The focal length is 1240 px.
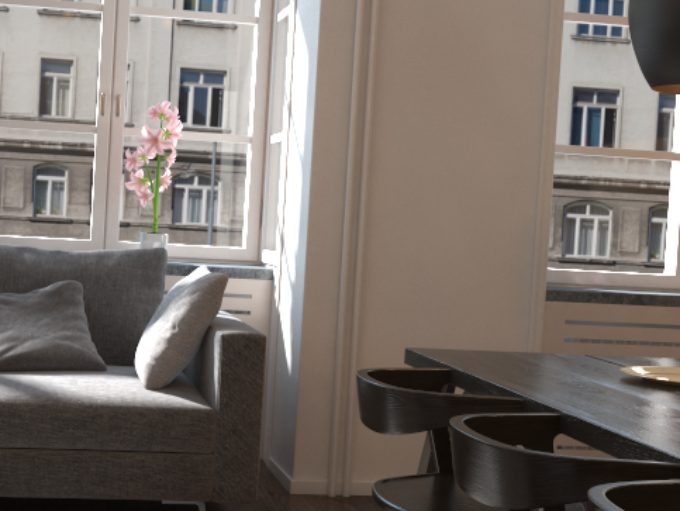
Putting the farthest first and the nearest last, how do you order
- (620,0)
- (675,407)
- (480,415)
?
(620,0), (675,407), (480,415)

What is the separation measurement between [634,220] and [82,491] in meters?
49.2

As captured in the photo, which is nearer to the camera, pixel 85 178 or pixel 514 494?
pixel 514 494

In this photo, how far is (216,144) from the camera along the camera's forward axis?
58.0 m

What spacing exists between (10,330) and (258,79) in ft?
5.75

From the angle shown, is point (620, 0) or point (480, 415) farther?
point (620, 0)

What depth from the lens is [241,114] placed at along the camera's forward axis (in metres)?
58.0

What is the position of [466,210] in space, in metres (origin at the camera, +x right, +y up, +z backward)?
(0.48, 0.17, -4.78)

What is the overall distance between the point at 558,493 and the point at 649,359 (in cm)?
173

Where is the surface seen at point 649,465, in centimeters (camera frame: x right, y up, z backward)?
(50, -34, -209)

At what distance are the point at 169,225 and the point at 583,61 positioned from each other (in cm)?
1994

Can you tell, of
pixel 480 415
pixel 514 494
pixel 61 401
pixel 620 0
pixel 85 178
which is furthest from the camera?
pixel 85 178

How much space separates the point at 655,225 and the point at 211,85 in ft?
68.5

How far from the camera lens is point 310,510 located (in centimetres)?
443

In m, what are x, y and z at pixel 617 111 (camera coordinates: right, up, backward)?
(11.16, 5.81, -51.71)

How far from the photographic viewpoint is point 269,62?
5.55 metres

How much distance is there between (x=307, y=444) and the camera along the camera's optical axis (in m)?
4.68

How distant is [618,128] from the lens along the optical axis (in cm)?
5168

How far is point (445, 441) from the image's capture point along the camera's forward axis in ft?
10.6

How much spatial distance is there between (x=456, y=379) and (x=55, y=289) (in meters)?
1.97

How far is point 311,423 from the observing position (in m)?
4.68

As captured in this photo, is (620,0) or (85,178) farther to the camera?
(85,178)

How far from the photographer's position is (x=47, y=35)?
5809 cm
